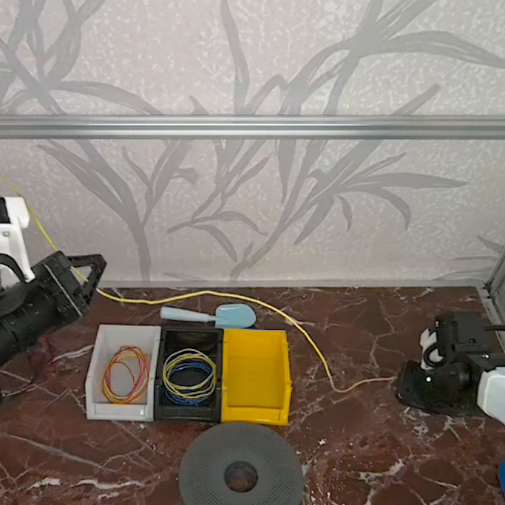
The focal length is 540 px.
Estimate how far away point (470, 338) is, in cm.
75.0
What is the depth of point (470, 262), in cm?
123.8
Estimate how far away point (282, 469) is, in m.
0.878
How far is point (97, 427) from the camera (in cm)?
100.3
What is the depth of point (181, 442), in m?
0.990
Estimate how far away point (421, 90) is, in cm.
94.2
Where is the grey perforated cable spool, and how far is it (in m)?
(273, 502), 0.847 m
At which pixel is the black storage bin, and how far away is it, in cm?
(202, 338), 108.1 cm
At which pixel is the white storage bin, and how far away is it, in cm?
(123, 374), 103.9 cm
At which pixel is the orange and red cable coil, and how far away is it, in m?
(125, 378), 1.013 m
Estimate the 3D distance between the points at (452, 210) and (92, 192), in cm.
74.9
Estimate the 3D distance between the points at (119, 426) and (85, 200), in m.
0.465
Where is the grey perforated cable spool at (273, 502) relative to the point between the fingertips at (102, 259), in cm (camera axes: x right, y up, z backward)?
22.1, -34.7, -22.6
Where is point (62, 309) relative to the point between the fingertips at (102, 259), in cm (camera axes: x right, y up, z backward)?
-2.3, -6.0, 8.1
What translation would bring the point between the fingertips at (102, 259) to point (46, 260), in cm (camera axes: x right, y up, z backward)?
-3.2, -1.4, 10.2
